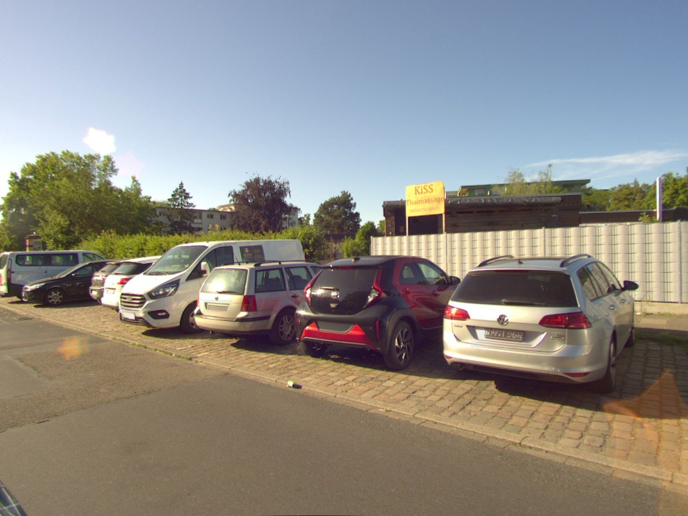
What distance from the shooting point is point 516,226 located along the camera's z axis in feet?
44.4

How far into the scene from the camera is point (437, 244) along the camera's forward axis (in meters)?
12.5

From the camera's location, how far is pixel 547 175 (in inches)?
2518

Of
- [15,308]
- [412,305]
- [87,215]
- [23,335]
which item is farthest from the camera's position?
[87,215]

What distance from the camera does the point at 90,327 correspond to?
10113 mm

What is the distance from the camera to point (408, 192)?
12957 mm

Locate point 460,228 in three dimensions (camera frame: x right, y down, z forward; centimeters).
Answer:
(366, -90, 1380)

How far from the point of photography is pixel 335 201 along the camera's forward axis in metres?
76.5

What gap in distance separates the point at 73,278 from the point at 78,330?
20.9ft

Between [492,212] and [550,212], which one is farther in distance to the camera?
[492,212]

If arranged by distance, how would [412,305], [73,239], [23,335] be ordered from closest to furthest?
[412,305] → [23,335] → [73,239]

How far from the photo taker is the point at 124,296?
8743mm

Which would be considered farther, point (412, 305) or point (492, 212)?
point (492, 212)

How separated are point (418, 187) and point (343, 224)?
66.1 metres

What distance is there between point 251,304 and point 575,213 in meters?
14.9

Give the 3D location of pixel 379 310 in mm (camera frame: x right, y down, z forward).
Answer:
(455, 664, 5608)

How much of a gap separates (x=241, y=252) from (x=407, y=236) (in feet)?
19.5

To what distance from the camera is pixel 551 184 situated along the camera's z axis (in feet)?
211

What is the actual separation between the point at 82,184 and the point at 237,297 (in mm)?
32469

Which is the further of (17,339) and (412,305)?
(17,339)

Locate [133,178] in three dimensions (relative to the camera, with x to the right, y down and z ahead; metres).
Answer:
(-18.20, -6.69, 35.95)

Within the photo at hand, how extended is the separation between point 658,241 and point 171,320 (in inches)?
401

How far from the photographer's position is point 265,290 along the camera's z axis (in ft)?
23.8
